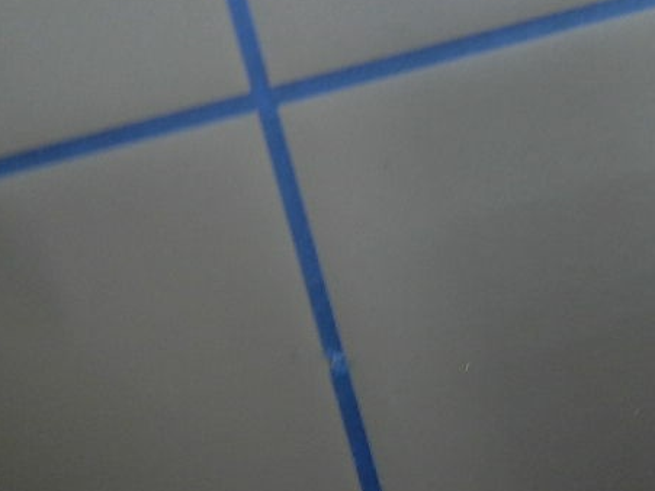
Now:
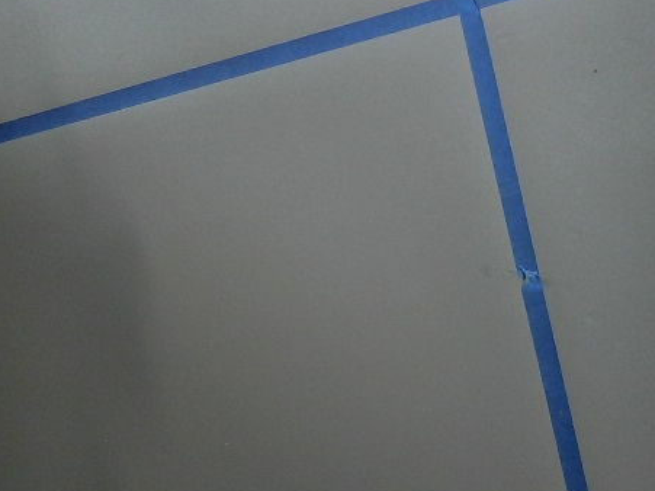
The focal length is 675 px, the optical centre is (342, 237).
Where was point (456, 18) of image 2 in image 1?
[255, 115]
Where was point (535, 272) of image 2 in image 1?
[340, 354]
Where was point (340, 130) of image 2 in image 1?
[146, 223]
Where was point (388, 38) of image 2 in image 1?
[190, 133]
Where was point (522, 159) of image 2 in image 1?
[323, 248]
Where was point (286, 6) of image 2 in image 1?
[87, 101]
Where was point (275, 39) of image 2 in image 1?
[76, 134]
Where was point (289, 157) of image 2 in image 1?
[95, 251]
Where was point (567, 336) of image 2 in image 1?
[373, 414]
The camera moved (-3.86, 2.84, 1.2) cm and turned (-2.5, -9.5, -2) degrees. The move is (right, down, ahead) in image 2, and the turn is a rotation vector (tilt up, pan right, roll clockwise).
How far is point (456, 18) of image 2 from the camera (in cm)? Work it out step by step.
In image 1: (255, 115)
Lens distortion: small
Without the rotation = (255, 115) rotated by (2.5, 9.5, 2) degrees = (372, 84)
Disparity in x = 372 - 456 = -84 px
Pixels from centre = 372 - 342 = 30 px
Depth = (focal length * move right - pixels from centre * move ahead) / disparity = (675 * (-3.86) - 30 * 1.2) / (-84) = (-2605.5 - 36) / (-84) = -2641.5 / (-84) = 31.4 cm
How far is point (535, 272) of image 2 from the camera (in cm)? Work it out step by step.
In image 1: (340, 354)
Lens distortion: small
Without the rotation = (340, 354) rotated by (2.5, 9.5, 2) degrees = (449, 327)
Disparity in x = 449 - 535 = -86 px
Pixels from centre = 449 - 342 = 107 px
Depth = (focal length * move right - pixels from centre * move ahead) / disparity = (675 * (-3.86) - 107 * 1.2) / (-86) = (-2605.5 - 128.4) / (-86) = -2733.9 / (-86) = 31.8 cm
